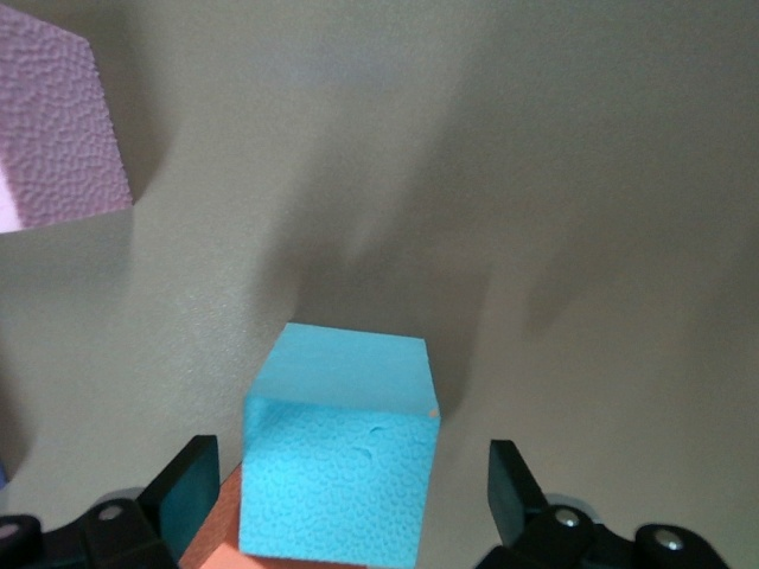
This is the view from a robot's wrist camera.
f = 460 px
Q: right or left: where does the pink block at pixel <62, 168> have to go to get to the blue block at pixel <340, 423>?
(A) left
(B) right
A: B
Q: To place the pink block at pixel <62, 168> at the blue block at pixel <340, 423>, would a person move it down or up in the picture?
(A) up
(B) down
A: B
